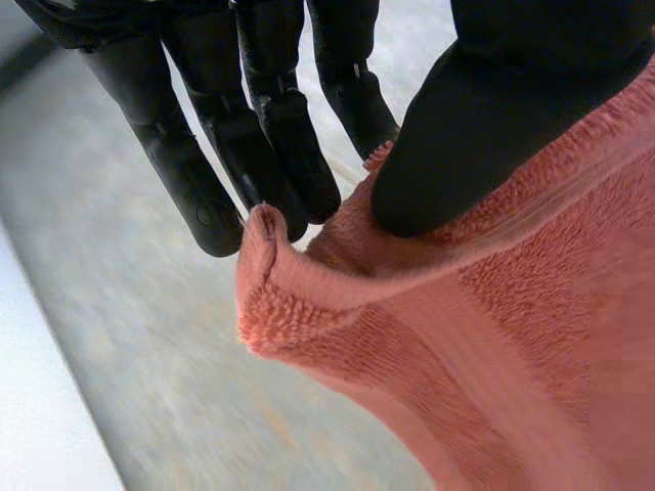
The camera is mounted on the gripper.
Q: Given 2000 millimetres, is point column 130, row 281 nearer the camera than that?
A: yes
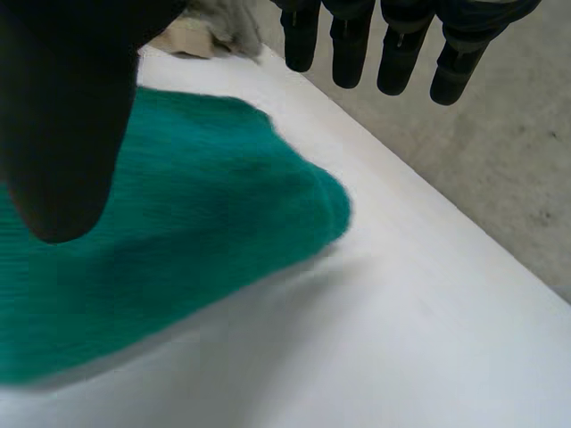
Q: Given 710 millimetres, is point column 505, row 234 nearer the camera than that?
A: yes
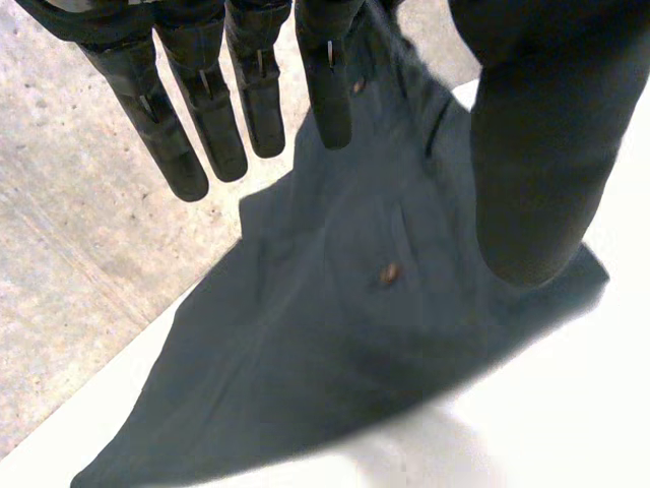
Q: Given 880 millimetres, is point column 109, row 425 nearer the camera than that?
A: yes
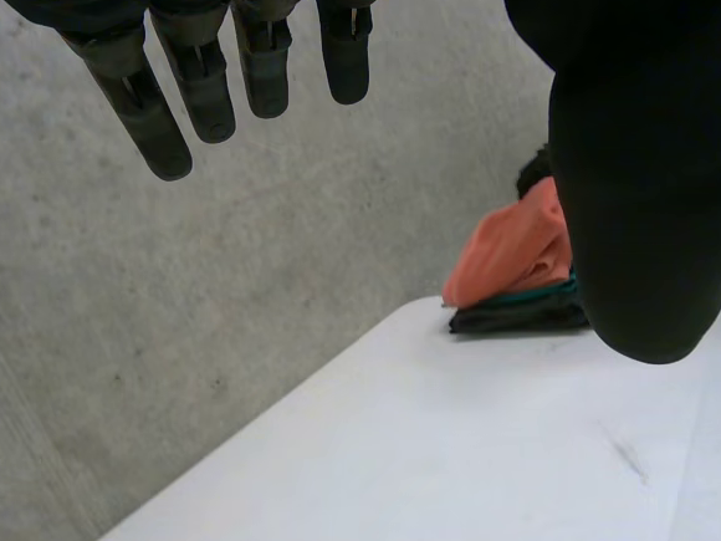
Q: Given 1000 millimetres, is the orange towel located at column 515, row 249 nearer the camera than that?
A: yes
